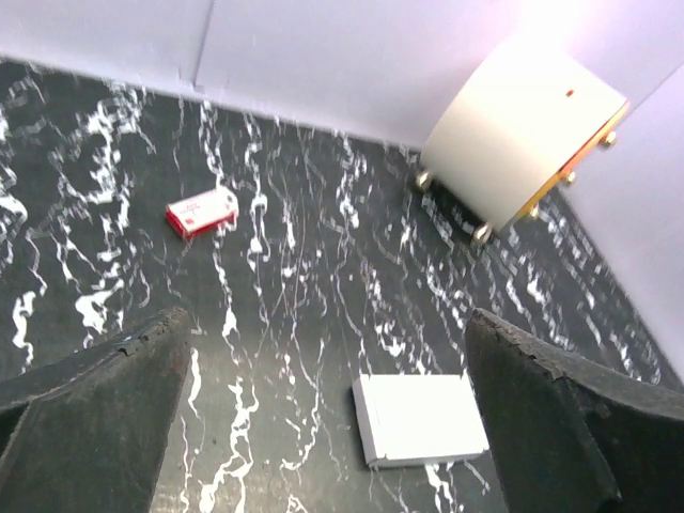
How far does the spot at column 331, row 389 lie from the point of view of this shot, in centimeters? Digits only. 46.5
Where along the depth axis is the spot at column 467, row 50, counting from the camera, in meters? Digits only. 0.707
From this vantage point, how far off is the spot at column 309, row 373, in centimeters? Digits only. 46.4
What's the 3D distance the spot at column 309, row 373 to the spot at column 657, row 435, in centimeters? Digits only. 42.0
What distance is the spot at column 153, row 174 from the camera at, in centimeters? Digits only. 53.4
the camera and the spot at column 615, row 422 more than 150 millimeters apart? Nope
